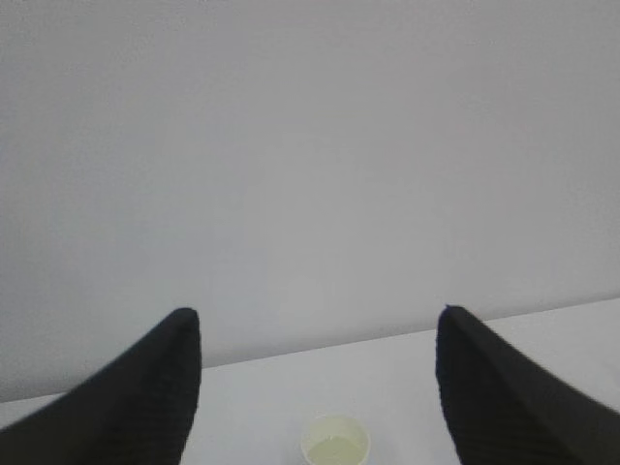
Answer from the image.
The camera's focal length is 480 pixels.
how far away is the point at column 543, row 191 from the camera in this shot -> About 70.8 cm.
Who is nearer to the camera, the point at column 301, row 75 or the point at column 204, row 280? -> The point at column 301, row 75.
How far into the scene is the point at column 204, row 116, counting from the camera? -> About 56.3 cm.
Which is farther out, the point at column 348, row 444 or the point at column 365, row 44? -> The point at column 365, row 44.
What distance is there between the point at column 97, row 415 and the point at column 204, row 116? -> About 52.0 cm.
